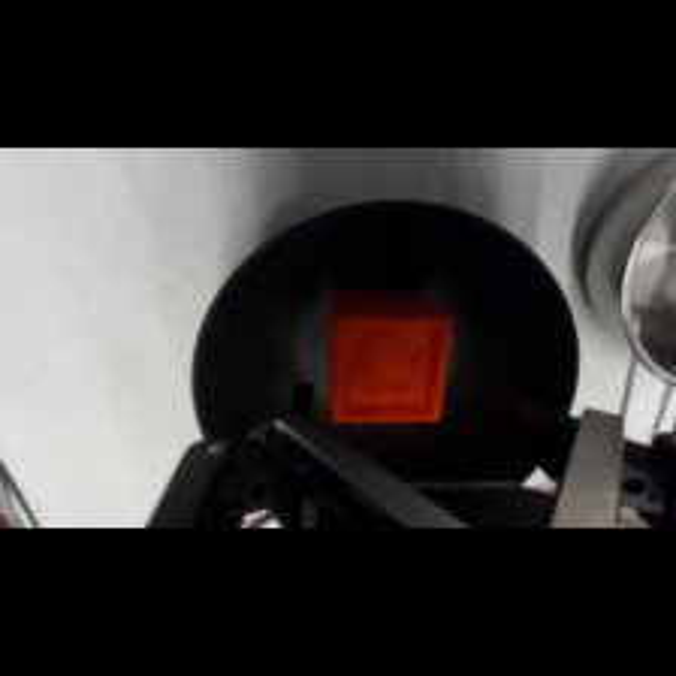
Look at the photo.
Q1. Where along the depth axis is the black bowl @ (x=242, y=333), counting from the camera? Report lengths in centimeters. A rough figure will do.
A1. 18 centimeters

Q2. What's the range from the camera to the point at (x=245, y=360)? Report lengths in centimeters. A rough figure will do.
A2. 19 centimeters

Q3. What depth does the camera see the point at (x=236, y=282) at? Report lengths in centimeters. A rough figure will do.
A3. 15 centimeters

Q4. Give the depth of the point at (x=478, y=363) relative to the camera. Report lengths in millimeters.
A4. 218 millimeters

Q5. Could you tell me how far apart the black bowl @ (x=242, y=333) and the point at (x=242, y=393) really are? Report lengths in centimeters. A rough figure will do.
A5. 3 centimeters

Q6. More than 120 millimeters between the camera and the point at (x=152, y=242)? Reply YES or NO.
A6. YES

